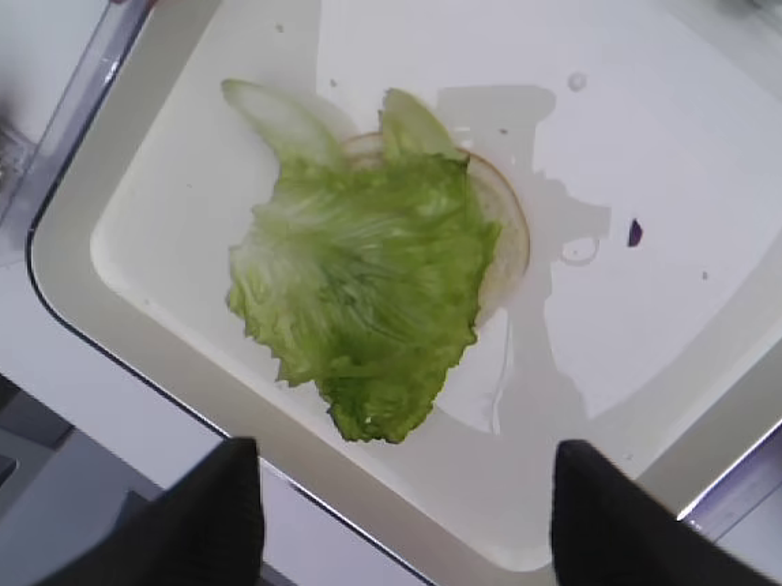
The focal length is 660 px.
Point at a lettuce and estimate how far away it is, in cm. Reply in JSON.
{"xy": [357, 269], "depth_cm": 22.1}
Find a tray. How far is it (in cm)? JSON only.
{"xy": [666, 350], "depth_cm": 25.2}
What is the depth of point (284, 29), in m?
0.24
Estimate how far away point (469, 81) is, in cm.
23.3
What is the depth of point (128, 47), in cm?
22.1
